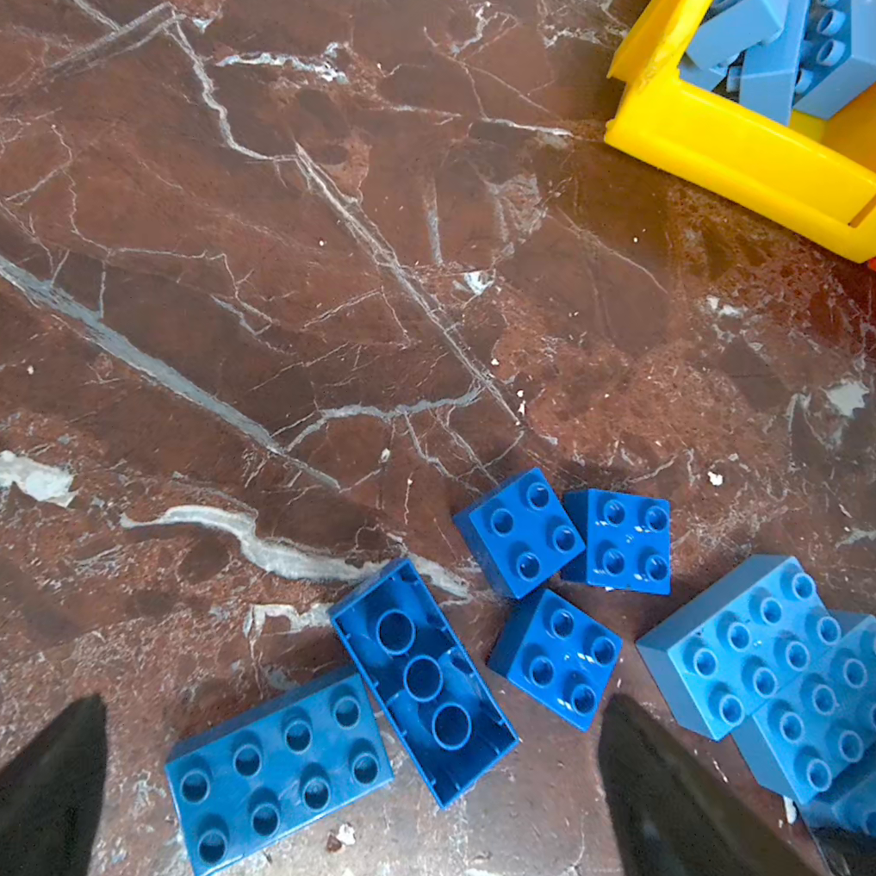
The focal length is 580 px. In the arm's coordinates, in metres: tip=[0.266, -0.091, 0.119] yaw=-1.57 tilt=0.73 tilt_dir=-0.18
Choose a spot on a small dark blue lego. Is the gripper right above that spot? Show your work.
Small dark blue lego: pixel (391, 626)
Going straight down, the gripper lands at: (295, 645)
Offset right in the image ≈ 0.030 m
Offset up in the image ≈ 0.007 m
Image right, in the arm's axes = (cos(yaw), sin(yaw)) = (cos(-1.57), sin(-1.57)) = (0.001, -1.000)
Image up, in the arm's axes = (-sin(yaw), cos(yaw)) = (1.000, 0.001)
Move = offset right × image right + offset up × image up = 0.030 × (0.001, -1.000) + 0.007 × (1.000, 0.001) = (0.007, -0.030) m
Goal = tip + move = (0.266, -0.091) + (0.007, -0.030) = (0.273, -0.121) m
Length of the move = √(0.007² + (-0.030)²) = 0.031 m
Lined up (within 0.02 m)? 0.031 ≥ 0.02, so no
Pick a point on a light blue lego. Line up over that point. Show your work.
Light blue lego: pixel (759, 630)
Going straight down, the gripper lands at: (295, 645)
Offset right in the image ≈ 0.165 m
Offset up in the image ≈ 0.003 m
Image right, in the arm's axes = (cos(yaw), sin(yaw)) = (cos(-1.57), sin(-1.57)) = (0.001, -1.000)
Image up, in the arm's axes = (-sin(yaw), cos(yaw)) = (1.000, 0.001)
Move = offset right × image right + offset up × image up = 0.165 × (0.001, -1.000) + 0.003 × (1.000, 0.001) = (0.003, -0.165) m
Goal = tip + move = (0.266, -0.091) + (0.003, -0.165) = (0.269, -0.256) m
Length of the move = √(0.003² + (-0.165)²) = 0.165 m
Lined up before moving (within 0.02 m)? 0.165 ≥ 0.02, so no
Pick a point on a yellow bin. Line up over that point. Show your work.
Yellow bin: pixel (845, 177)
Going straight down, the gripper lands at: (295, 645)
Offset right in the image ≈ 0.207 m
Offset up in the image ≈ 0.159 m
Image right, in the arm's axes = (cos(yaw), sin(yaw)) = (cos(-1.57), sin(-1.57)) = (0.001, -1.000)
Image up, in the arm's axes = (-sin(yaw), cos(yaw)) = (1.000, 0.001)
Move = offset right × image right + offset up × image up = 0.207 × (0.001, -1.000) + 0.159 × (1.000, 0.001) = (0.159, -0.207) m
Goal = tip + move = (0.266, -0.091) + (0.159, -0.207) = (0.425, -0.298) m
Length of the move = √(0.159² + (-0.207)²) = 0.261 m
Lined up before moving (within 0.02 m)? 0.261 ≥ 0.02, so no
